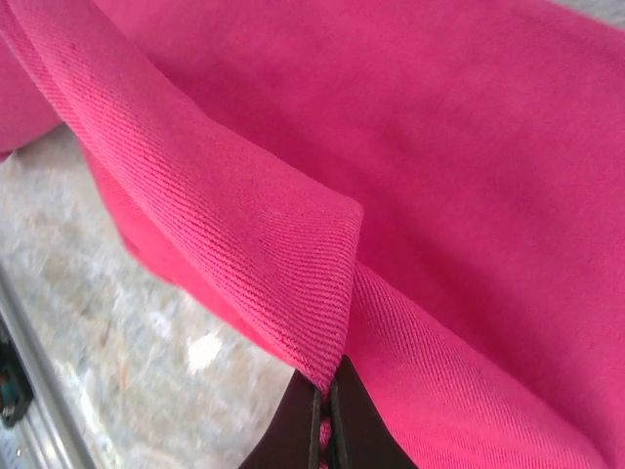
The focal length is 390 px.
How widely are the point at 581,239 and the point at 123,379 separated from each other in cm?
37.0

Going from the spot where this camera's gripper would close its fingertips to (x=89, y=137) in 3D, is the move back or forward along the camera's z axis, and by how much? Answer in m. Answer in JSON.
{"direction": "forward", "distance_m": 0.034}

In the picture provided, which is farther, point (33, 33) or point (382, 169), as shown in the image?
point (382, 169)

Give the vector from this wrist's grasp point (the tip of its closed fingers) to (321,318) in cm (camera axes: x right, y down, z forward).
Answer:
(-0.1, -1.4, 0.1)

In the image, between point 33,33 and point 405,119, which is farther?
point 405,119

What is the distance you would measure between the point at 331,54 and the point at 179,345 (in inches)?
9.68

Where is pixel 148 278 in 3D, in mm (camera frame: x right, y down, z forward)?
(-144, 37, 328)

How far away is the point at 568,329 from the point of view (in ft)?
0.591

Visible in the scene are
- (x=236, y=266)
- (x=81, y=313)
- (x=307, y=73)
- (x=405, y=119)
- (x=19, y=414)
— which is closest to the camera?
(x=236, y=266)

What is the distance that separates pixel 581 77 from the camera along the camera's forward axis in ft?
0.564

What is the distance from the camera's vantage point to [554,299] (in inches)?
7.17

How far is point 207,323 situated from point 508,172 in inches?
9.03

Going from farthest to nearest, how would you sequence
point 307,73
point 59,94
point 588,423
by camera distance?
1. point 307,73
2. point 588,423
3. point 59,94

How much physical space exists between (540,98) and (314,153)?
0.410 feet

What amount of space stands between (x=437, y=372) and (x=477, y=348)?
2.44 inches

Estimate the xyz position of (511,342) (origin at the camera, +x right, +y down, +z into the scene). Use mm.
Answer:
(97, 53, 190)

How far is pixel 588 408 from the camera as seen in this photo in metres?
0.175

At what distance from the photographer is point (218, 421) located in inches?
11.38

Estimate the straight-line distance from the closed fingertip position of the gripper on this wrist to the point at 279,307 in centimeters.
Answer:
2.0

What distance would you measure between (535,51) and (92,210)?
1.250ft

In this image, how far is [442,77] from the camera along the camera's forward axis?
20.4 cm

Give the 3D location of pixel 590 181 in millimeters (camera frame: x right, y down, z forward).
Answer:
(123, -24, 171)

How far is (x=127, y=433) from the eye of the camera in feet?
1.138

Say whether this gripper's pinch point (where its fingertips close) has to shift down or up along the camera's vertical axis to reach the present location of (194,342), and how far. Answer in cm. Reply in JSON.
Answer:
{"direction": "down", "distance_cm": 4.9}

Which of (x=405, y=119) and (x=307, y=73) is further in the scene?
(x=307, y=73)

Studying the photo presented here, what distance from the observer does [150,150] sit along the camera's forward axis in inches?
4.63

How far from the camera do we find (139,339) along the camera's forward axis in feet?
1.105
